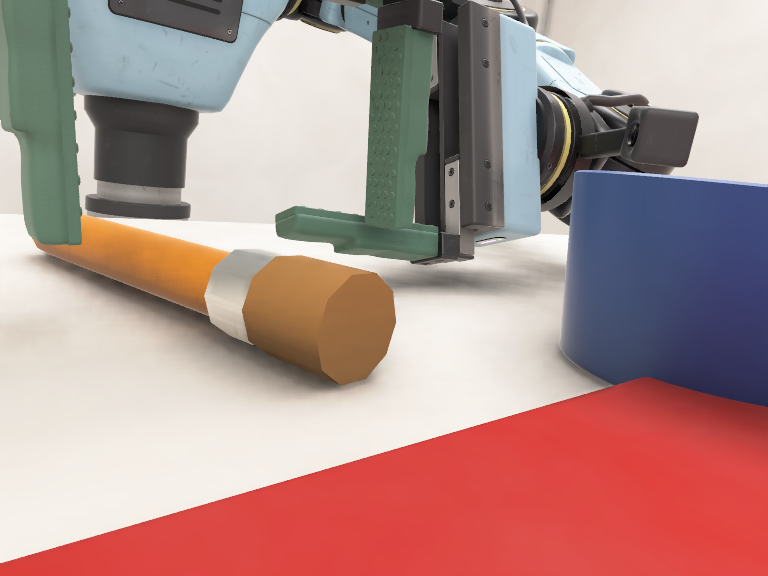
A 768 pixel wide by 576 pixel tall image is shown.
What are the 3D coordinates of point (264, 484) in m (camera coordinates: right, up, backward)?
(-0.019, -0.032, -0.096)

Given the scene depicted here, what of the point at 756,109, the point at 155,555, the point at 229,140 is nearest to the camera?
the point at 155,555

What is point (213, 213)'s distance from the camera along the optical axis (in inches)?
73.70

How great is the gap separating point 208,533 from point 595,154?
0.279m

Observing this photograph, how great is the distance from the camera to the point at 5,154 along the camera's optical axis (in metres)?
1.483

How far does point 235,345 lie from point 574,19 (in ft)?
9.289

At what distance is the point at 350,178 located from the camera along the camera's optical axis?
2.186 m

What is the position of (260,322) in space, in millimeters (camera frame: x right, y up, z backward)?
(-30, -8, -144)

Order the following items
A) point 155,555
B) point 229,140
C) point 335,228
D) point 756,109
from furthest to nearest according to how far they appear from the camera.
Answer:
point 756,109 > point 229,140 > point 335,228 > point 155,555

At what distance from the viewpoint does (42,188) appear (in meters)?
0.153

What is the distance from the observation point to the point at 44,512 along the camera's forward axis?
0.082 m

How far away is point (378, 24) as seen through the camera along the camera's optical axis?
231 mm

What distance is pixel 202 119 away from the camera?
1783mm

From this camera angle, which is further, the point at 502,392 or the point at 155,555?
the point at 502,392

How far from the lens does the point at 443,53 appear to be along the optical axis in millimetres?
304

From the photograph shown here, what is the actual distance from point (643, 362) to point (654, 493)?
0.069 m

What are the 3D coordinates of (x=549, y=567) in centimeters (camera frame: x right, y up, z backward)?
(2.0, -3.4, -7.2)

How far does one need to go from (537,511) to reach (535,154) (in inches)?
9.73

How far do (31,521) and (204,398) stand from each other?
0.048 metres

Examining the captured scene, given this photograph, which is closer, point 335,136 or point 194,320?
point 194,320

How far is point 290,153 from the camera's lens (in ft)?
6.566

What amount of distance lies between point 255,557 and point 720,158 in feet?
8.165

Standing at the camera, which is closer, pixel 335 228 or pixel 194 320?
pixel 194 320
